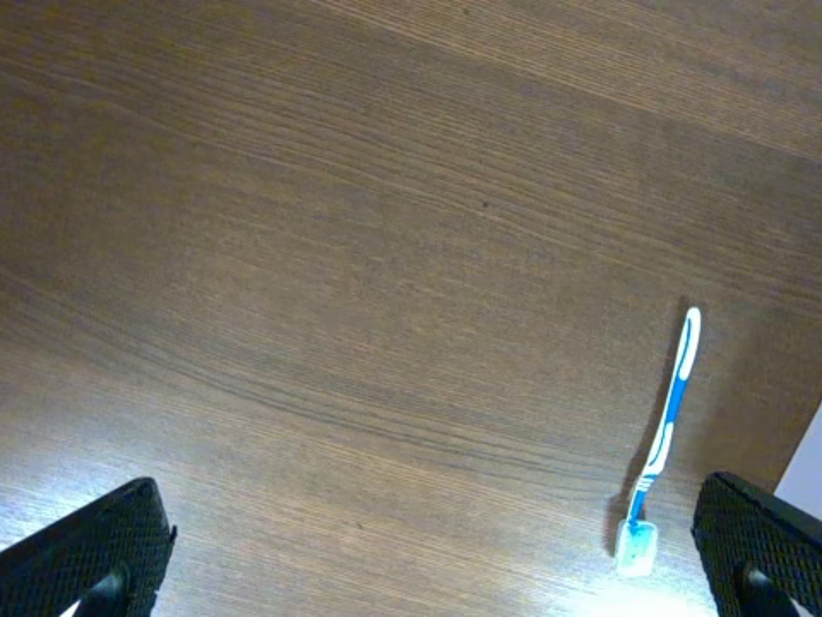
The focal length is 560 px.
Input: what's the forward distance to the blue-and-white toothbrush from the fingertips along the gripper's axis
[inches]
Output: 8.1 inches.
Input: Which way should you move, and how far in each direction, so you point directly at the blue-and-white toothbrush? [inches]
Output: 5.5 inches to the right and 9.9 inches down.
